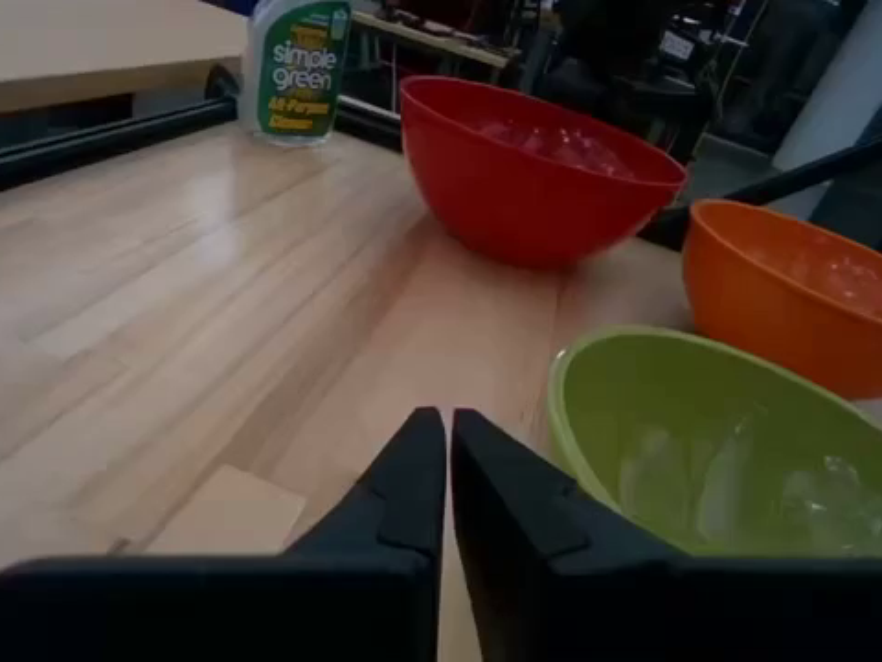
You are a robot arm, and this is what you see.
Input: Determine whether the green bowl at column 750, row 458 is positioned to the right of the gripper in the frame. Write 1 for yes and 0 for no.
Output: 1
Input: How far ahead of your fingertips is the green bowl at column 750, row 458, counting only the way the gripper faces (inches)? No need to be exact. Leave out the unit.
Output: 6
